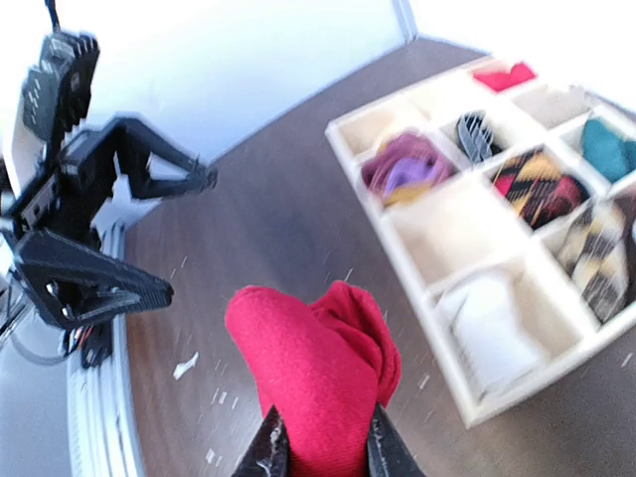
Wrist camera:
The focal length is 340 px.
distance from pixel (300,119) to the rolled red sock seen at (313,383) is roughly 0.518 meters
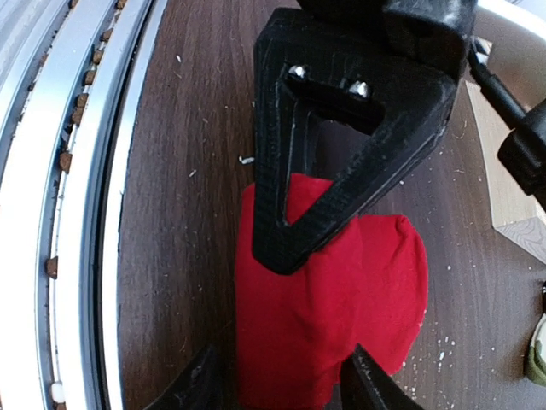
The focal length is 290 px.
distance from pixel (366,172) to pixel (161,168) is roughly 0.080 meters
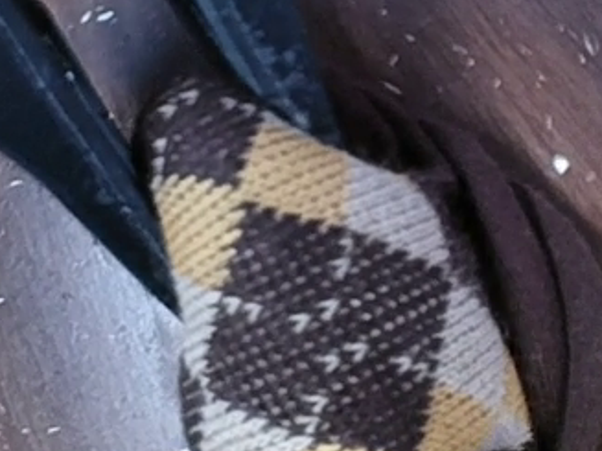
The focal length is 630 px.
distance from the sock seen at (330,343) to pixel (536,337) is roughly 0.041 meters
